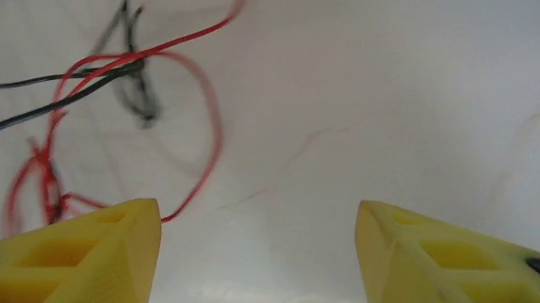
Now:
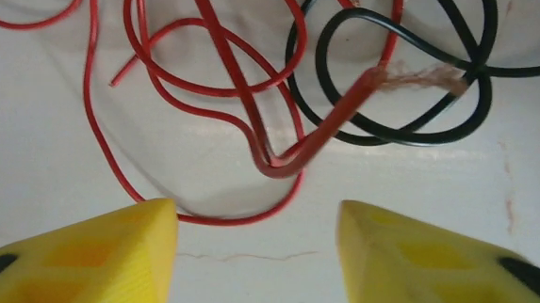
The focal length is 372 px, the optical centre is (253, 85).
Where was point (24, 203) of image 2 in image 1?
out of view
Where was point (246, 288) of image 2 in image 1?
out of view
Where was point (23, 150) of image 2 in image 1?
out of view
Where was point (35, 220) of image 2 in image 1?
out of view
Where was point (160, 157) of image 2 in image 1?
out of view
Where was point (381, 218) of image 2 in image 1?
on the gripper
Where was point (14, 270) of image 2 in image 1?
on the gripper
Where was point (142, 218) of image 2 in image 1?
on the gripper
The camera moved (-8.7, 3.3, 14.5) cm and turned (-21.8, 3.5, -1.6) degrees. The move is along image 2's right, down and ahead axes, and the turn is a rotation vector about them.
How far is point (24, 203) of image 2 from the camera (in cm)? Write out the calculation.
Match in image 1: out of view, so can't triangulate
Depth ≈ 21.2 cm
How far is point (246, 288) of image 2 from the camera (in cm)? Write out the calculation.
Match in image 1: out of view, so can't triangulate
Depth ≈ 18.1 cm
